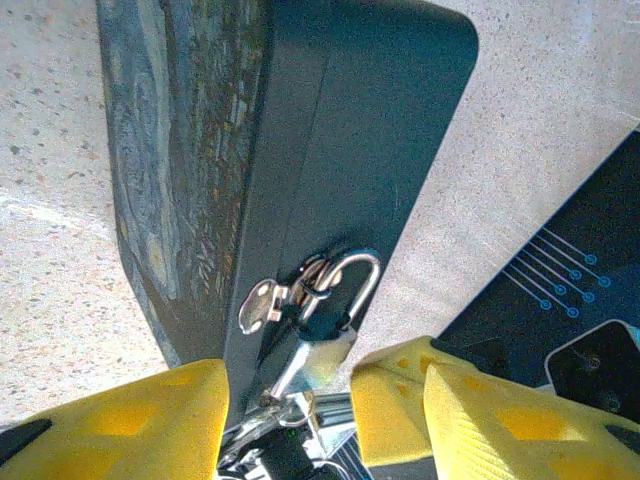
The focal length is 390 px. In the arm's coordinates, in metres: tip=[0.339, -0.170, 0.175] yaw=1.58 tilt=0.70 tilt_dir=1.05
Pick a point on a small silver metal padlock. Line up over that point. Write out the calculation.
Small silver metal padlock: pixel (328, 360)
Going straight down, the gripper lands at: (252, 284)
Gap right in the image ~ 0.017 m
Gap up in the image ~ -0.045 m
Image right, in the arm's axes = (cos(yaw), sin(yaw)) = (cos(1.58), sin(1.58)) = (-0.009, 1.000)
Image up, in the arm's axes = (-sin(yaw), cos(yaw)) = (-1.000, -0.009)
Move = gap right * image right + gap up * image up = 0.017 * (-0.009, 1.000) + (-0.045) * (-1.000, -0.009) = (0.045, 0.017) m
Goal = tip + move = (0.339, -0.170) + (0.045, 0.017) = (0.384, -0.153) m
Distance to move = sqrt(0.045**2 + 0.017**2) = 0.048 m
Lined up already (within 0.02 m)? 0.048 >= 0.02, so no
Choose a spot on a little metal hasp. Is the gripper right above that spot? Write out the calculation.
Little metal hasp: pixel (265, 300)
Going straight down, the gripper lands at: (252, 284)
Gap right in the image ~ 0.002 m
Gap up in the image ~ -0.010 m
Image right, in the arm's axes = (cos(yaw), sin(yaw)) = (cos(1.58), sin(1.58)) = (-0.009, 1.000)
Image up, in the arm's axes = (-sin(yaw), cos(yaw)) = (-1.000, -0.009)
Move = gap right * image right + gap up * image up = 0.002 * (-0.009, 1.000) + (-0.010) * (-1.000, -0.009) = (0.010, 0.002) m
Goal = tip + move = (0.339, -0.170) + (0.010, 0.002) = (0.349, -0.168) m
Distance to move = sqrt(0.010**2 + 0.002**2) = 0.010 m
Lined up (within 0.02 m)? 0.010 < 0.02, so yes
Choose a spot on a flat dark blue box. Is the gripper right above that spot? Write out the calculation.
Flat dark blue box: pixel (330, 130)
Going straight down, the gripper lands at: (252, 284)
Gap right in the image ~ 0.028 m
Gap up in the image ~ 0.040 m
Image right, in the arm's axes = (cos(yaw), sin(yaw)) = (cos(1.58), sin(1.58)) = (-0.009, 1.000)
Image up, in the arm's axes = (-sin(yaw), cos(yaw)) = (-1.000, -0.009)
Move = gap right * image right + gap up * image up = 0.028 * (-0.009, 1.000) + 0.040 * (-1.000, -0.009) = (-0.040, 0.028) m
Goal = tip + move = (0.339, -0.170) + (-0.040, 0.028) = (0.299, -0.142) m
Distance to move = sqrt((-0.040)**2 + 0.028**2) = 0.049 m
Lined up (within 0.02 m)? 0.049 >= 0.02, so no
